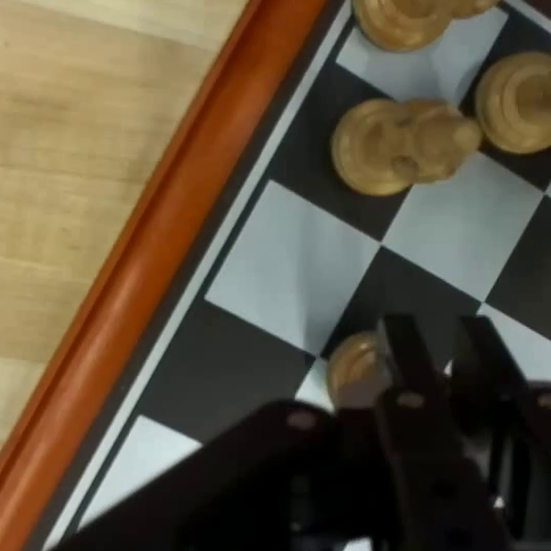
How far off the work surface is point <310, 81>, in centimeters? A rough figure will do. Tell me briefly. Its height is 2 centimeters.
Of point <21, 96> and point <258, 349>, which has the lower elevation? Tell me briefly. It's point <21, 96>.
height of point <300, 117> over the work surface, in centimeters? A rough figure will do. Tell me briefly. It's 2 centimeters up.
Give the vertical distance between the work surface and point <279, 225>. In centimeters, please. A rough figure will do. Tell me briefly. Its height is 2 centimeters.
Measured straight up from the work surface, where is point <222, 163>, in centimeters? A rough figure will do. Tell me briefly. It's 2 centimeters up.
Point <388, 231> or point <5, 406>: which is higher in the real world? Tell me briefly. It's point <388, 231>.
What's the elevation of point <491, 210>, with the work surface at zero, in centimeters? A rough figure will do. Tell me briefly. It's 2 centimeters up.
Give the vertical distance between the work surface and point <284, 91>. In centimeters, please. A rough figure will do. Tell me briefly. Its height is 2 centimeters.
